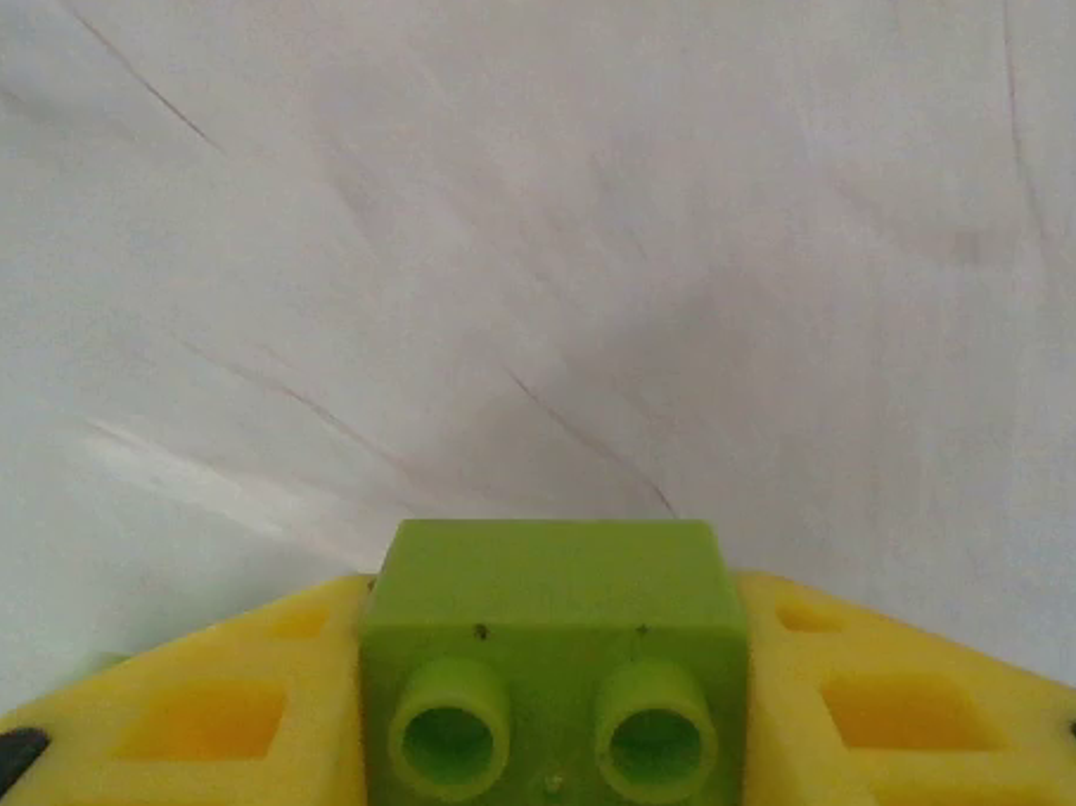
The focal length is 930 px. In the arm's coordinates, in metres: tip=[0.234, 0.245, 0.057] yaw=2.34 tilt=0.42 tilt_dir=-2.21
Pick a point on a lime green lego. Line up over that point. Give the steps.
Lime green lego: at (553, 655)
Spot straight below the gripper: (551, 627)
Offset right in the image ≈ 0.001 m
Offset up in the image ≈ 0.005 m (as if seen from straight overhead; perspective puts the point's pixel below the landing spot)
Image right, in the arm's axes = (cos(yaw), sin(yaw)) = (cos(2.34), sin(2.34)) = (-0.696, 0.718)
Image up, in the arm's axes = (-sin(yaw), cos(yaw)) = (-0.718, -0.696)
Move = offset right × image right + offset up × image up = 0.001 × (-0.696, 0.718) + 0.005 × (-0.718, -0.696) = (-0.004, -0.003) m
Target = tip + move = (0.234, 0.245) + (-0.004, -0.003) = (0.230, 0.242) m
Length of the move = √((-0.004)² + (-0.003)²) = 0.005 m
Lined up before the move (within 0.02 m)? 0.005 < 0.02, so yes
